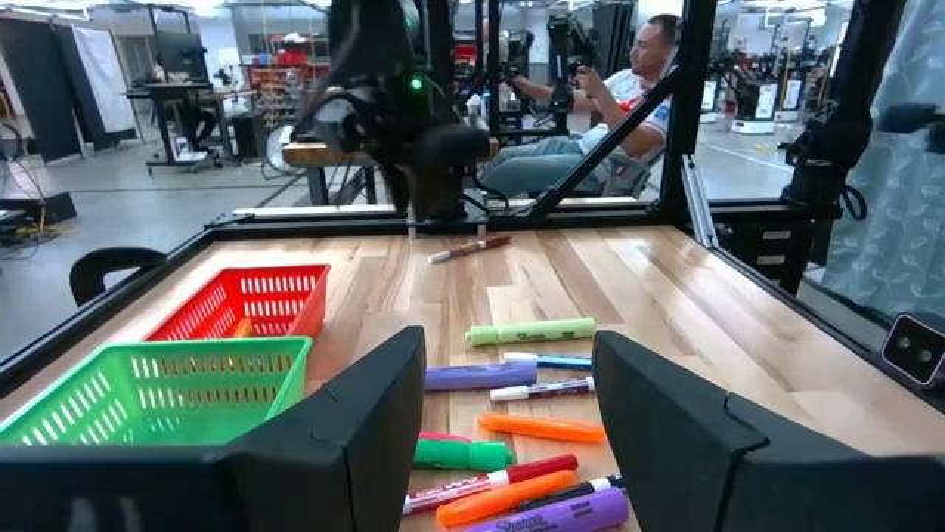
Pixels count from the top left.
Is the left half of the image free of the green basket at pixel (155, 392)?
no
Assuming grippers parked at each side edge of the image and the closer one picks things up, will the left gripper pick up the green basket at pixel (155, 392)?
yes
